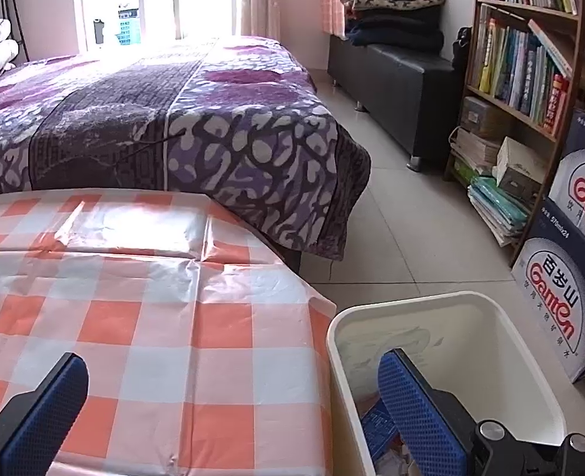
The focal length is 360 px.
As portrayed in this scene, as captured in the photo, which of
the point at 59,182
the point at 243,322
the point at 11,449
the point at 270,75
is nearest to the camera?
the point at 11,449

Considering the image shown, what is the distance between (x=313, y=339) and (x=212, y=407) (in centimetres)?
11.3

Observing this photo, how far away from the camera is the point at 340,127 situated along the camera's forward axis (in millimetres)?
614

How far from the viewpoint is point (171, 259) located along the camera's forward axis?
0.389m

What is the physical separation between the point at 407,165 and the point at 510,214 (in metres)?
0.541

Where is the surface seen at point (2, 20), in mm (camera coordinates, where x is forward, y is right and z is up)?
(1227, -1506, 1248)

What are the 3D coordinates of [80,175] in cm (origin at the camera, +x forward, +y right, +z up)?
(52.2, -34.8, 11.0)

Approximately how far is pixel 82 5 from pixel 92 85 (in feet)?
6.775

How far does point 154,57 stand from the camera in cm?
109.5

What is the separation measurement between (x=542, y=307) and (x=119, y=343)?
0.877 m

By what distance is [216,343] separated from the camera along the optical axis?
0.307 meters

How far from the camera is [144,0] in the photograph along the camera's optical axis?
6.548 feet

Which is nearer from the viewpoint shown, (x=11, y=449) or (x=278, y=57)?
(x=11, y=449)

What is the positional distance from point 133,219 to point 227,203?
0.538 ft

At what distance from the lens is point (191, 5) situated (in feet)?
6.884

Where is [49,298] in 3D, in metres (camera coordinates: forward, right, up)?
(0.321, -0.259, -0.063)

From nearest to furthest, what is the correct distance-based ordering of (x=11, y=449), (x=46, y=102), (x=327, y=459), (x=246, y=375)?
(x=11, y=449) < (x=327, y=459) < (x=246, y=375) < (x=46, y=102)

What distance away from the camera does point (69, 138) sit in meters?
0.509

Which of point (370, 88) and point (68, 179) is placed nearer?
point (68, 179)

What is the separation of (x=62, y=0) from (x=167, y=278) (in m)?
2.683

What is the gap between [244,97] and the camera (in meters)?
0.634

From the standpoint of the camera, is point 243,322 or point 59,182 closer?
point 243,322

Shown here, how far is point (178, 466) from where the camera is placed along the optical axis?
0.213m
